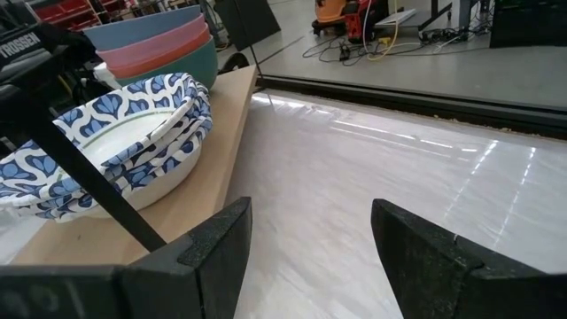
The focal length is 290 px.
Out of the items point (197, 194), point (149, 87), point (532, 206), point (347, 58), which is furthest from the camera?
point (347, 58)

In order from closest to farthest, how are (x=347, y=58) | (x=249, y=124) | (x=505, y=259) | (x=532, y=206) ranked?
(x=505, y=259) < (x=532, y=206) < (x=249, y=124) < (x=347, y=58)

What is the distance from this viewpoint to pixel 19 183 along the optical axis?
255 mm

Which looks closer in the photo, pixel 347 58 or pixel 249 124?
pixel 249 124

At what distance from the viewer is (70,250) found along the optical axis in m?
0.25

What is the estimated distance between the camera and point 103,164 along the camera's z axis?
19.5 centimetres

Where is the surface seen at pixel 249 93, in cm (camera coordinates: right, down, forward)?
(-5.8, -10.4, 43.6)

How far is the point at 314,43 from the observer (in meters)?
3.85

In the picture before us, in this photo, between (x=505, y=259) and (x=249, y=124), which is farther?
(x=249, y=124)

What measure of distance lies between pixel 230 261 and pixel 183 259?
0.071 feet

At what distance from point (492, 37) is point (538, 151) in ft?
8.59

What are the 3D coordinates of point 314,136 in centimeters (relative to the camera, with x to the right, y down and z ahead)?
(3.3, -3.3, 36.6)

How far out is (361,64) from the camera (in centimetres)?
286.4

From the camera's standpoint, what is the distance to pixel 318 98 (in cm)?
44.4

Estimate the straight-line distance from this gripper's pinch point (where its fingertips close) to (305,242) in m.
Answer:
0.14

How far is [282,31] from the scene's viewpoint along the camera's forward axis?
4660 millimetres

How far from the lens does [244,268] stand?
9.7cm

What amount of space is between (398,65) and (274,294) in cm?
275.2

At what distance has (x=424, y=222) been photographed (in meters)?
0.08

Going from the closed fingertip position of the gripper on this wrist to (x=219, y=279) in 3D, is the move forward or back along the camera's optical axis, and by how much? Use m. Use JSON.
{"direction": "back", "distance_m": 0.034}

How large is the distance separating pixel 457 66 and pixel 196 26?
2.39 metres

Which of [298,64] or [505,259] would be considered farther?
[298,64]

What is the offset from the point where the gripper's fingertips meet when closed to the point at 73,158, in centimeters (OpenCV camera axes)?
(-10.3, -2.0, 1.3)

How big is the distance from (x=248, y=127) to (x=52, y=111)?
1.685 feet

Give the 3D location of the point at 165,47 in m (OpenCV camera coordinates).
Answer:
(-0.155, -0.145, 0.361)

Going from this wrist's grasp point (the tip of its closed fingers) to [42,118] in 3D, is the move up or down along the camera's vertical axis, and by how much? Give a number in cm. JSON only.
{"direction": "up", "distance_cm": 3.6}

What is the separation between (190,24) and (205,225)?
0.37 meters
